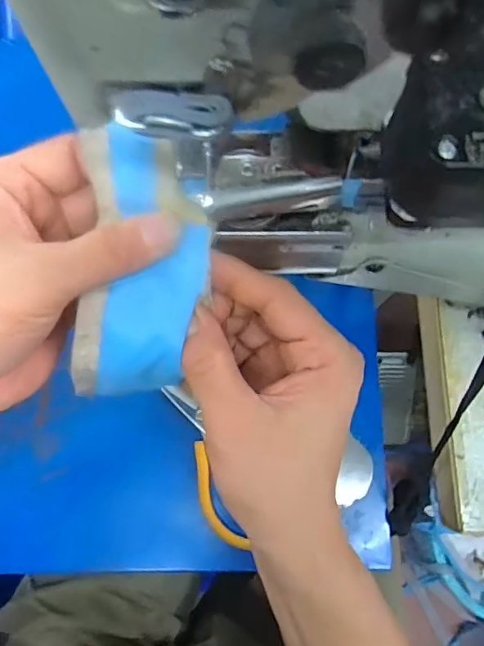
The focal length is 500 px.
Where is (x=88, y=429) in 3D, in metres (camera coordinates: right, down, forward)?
(-0.149, 0.103, 0.480)

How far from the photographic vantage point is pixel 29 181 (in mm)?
211

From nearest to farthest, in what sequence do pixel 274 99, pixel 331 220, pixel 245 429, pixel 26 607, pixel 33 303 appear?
pixel 274 99 → pixel 33 303 → pixel 245 429 → pixel 331 220 → pixel 26 607

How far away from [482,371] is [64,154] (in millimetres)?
257

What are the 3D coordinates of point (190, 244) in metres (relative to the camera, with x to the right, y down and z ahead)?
(-0.023, -0.034, 0.216)

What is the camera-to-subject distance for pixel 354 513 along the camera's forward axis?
444 millimetres

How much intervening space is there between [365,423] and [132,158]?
336 millimetres

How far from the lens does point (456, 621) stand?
3.317 ft

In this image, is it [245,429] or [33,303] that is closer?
[33,303]

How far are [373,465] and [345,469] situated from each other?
2.6 cm

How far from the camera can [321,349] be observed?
0.221m

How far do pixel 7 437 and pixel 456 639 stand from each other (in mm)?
1014

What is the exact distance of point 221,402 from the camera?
0.213 metres

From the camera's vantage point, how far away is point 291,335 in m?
0.226

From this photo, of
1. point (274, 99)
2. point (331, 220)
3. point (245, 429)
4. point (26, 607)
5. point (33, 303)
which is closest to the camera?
point (274, 99)

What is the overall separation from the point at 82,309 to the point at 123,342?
2.2 centimetres

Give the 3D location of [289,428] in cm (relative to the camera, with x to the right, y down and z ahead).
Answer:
(2.1, 4.6, 21.5)

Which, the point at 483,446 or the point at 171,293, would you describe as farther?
the point at 483,446

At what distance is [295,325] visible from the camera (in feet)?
0.738

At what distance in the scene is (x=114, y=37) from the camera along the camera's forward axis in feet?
0.398

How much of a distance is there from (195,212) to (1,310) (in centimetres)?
8.9

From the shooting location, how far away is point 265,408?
21.4 centimetres

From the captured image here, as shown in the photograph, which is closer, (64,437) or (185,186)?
(185,186)
